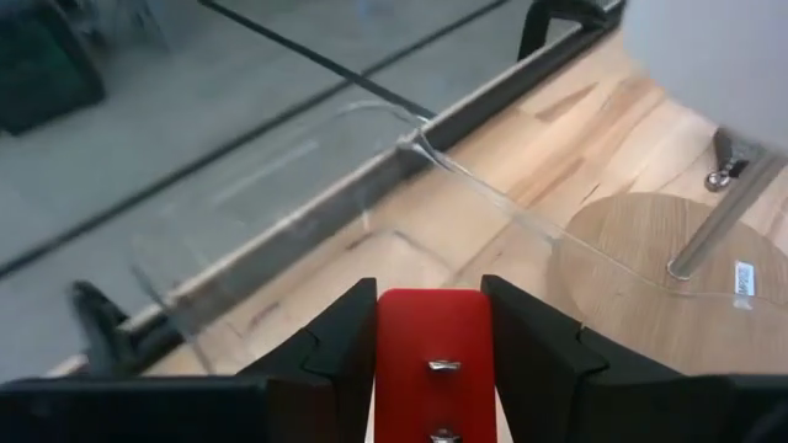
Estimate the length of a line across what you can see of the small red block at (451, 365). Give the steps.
Physical span ~ 2.6 cm
Opposite edges: (376, 365), (494, 365)
Span in the image = 494 - 376 = 118 px
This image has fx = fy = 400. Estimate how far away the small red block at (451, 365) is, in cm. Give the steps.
Distance = focal length * physical span / span in the image = 400 * 2.6 / 118 = 8.8 cm
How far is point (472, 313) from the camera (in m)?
0.09
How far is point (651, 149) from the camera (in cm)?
36.9
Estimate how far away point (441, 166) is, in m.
0.37
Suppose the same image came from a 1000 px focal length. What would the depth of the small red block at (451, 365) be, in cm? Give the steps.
Distance = focal length * physical span / span in the image = 1000 * 2.6 / 118 = 22.0 cm
